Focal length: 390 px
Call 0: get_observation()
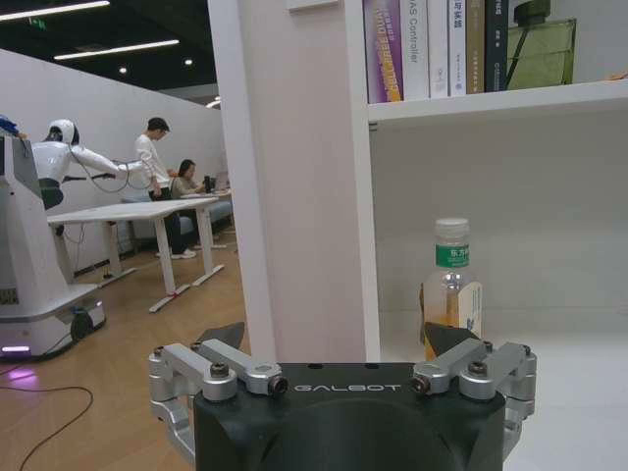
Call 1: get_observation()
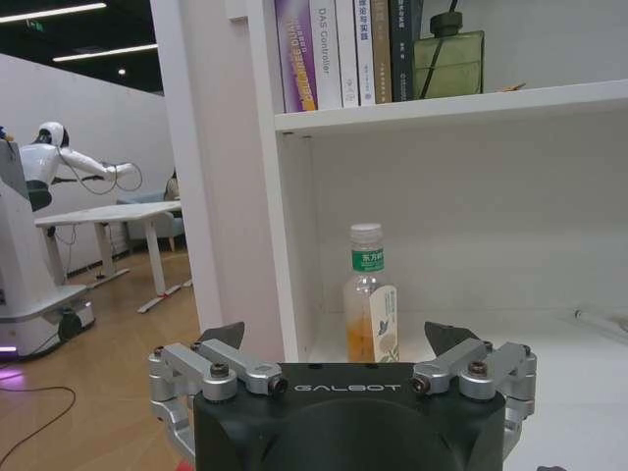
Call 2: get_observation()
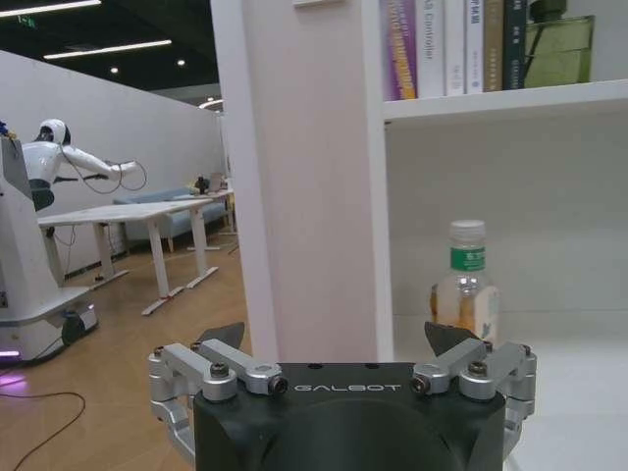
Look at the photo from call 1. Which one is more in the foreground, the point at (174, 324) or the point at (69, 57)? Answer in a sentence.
Comparing the point at (174, 324) with the point at (69, 57), the nearer to the camera is the point at (174, 324).
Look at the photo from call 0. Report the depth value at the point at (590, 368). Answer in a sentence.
Measured from the camera, the point at (590, 368) is 49.0cm away.
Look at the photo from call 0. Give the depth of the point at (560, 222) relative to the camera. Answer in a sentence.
The point at (560, 222) has a depth from the camera of 64.0cm.
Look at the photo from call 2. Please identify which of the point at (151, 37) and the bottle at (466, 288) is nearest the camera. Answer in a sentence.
Depth-wise, of the point at (151, 37) and the bottle at (466, 288), the nearer is the bottle at (466, 288).
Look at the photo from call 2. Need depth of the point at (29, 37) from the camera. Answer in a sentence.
Measured from the camera, the point at (29, 37) is 609.5cm away.
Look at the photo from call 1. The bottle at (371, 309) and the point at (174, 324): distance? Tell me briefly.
Straight-line distance, the bottle at (371, 309) to the point at (174, 324): 246.7cm.
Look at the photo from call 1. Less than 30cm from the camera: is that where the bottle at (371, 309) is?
Nope
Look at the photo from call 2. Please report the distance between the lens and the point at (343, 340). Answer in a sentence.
The distance between the camera and the point at (343, 340) comes out to 74.7cm.
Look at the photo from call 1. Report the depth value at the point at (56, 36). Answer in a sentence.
By my estimate, the point at (56, 36) is 606.5cm from the camera.
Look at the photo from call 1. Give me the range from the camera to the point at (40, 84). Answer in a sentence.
The z-distance from the camera to the point at (40, 84) is 384.3cm.
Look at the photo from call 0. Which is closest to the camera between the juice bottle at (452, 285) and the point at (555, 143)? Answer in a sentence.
Depth-wise, of the juice bottle at (452, 285) and the point at (555, 143), the nearer is the juice bottle at (452, 285).
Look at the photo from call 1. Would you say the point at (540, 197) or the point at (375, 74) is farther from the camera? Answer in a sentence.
Between the point at (540, 197) and the point at (375, 74), the one lying at greater depth is the point at (540, 197).
